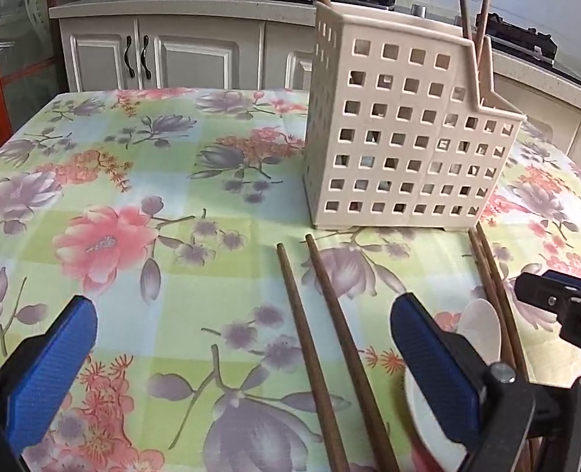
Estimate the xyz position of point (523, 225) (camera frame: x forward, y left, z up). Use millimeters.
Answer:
(295, -228, 3)

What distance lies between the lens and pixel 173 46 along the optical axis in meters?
0.80

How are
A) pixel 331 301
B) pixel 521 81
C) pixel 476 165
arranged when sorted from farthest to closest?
pixel 521 81 > pixel 476 165 > pixel 331 301

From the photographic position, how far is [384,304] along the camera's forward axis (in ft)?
0.71

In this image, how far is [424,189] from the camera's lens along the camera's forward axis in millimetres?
242

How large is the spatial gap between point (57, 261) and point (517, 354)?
30.8 cm

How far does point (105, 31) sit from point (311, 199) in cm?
96.6

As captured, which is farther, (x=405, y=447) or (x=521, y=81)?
(x=521, y=81)

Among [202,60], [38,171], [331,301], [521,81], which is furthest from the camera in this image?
[202,60]

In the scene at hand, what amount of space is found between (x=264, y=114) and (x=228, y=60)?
48.3 centimetres

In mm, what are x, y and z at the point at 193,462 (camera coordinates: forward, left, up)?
(135, 39, -104)

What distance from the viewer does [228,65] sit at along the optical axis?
78.9 centimetres

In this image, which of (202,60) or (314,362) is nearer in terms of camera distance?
(314,362)

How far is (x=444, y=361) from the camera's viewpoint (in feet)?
0.27

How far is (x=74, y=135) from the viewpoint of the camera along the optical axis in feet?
1.08

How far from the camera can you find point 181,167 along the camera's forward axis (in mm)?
303

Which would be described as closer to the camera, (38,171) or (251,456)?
(251,456)

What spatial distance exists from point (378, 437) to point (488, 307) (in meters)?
0.10

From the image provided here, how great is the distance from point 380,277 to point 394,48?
0.14m

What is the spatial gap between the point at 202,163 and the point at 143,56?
0.76 m

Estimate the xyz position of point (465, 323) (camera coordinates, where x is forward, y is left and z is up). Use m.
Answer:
(0.180, -0.098, -0.050)

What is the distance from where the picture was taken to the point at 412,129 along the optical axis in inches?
8.12

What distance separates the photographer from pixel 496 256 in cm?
25.9
